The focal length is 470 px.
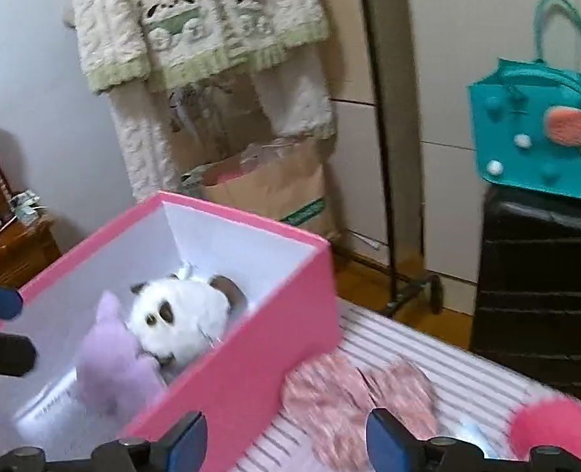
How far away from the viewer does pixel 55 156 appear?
4.771 feet

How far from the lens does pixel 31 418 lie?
0.38 metres

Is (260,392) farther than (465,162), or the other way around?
(465,162)

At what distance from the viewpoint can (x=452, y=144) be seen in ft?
3.42

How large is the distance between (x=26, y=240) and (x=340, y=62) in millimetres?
931

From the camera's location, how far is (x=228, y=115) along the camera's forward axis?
5.031 ft

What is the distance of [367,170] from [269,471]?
3.773ft

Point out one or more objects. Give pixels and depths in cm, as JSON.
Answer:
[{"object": "pink box", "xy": [253, 376], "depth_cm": 31.5}, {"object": "purple plush", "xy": [111, 363], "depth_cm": 36.1}, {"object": "black suitcase", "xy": [563, 286], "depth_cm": 79.1}, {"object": "teal bag", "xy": [556, 138], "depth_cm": 70.0}, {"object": "white panda plush", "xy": [182, 312], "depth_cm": 38.5}, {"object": "pink pom-pom ball", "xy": [550, 431], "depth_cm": 26.6}]

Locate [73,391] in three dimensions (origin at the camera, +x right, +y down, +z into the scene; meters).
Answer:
(-0.206, 0.141, 0.404)

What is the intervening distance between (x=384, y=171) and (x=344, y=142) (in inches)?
18.26

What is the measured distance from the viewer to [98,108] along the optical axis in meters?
1.52

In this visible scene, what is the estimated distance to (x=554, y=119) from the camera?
0.68m

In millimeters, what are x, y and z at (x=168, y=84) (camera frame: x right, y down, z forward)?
(-254, -328, 970)

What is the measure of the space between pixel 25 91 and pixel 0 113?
107mm

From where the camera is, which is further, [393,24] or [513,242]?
[393,24]

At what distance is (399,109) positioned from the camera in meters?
1.26

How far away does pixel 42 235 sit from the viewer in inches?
43.89

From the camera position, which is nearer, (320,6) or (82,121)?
(320,6)
